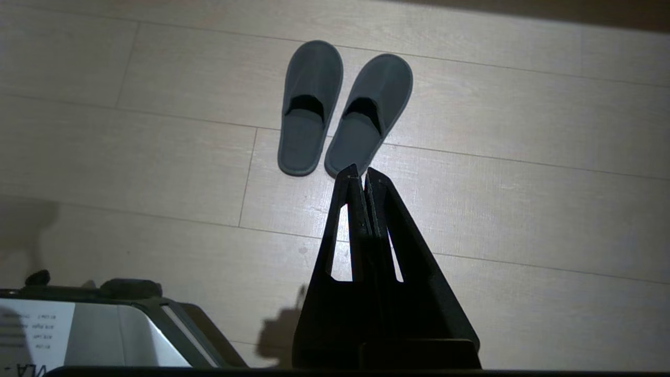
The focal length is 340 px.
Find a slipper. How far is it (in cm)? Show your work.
Pixel: (312, 84)
Endpoints: (294, 175), (321, 41)
Apparent size = sqrt((321 - 294)^2 + (175 - 41)^2) = 137 px
Real size: about 27.0 cm
Depth = focal length * real size / apparent size = 340 * 27.0 / 137 = 67.0 cm
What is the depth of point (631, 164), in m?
0.66
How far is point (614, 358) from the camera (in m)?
0.59
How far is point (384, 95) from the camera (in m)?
0.62
